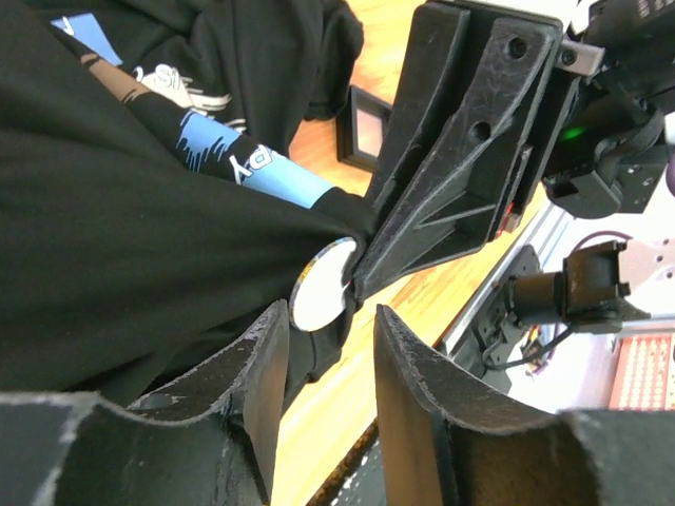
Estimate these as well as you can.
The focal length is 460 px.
[request] The spot at [662, 123] vs the brooch near [323, 286]: is the first one nearer the camera? Answer yes or no.
[reply] no
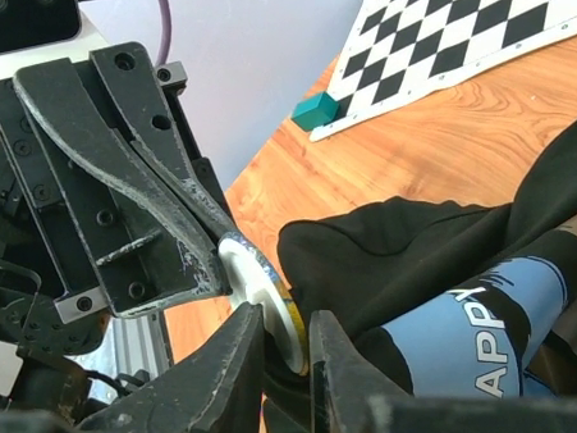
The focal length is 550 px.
[request] The white brooch near [259, 281] vs the spot at [525, 87]: is the first one nearer the camera? Answer yes or no.
[reply] yes
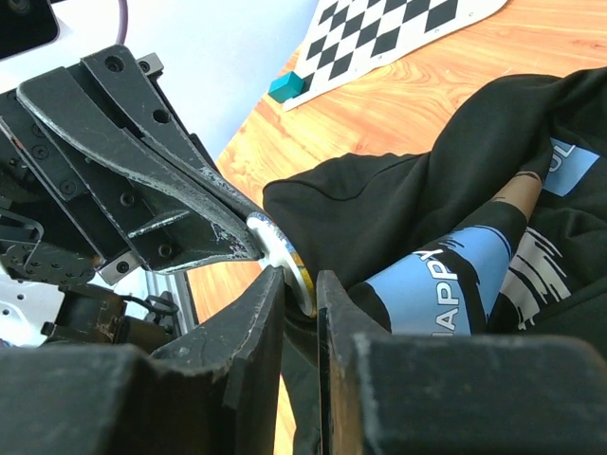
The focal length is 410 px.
[request] The spot at [497, 191] vs the brooch near [283, 258]: is the first one nearer the camera? Answer yes or no.
[reply] no
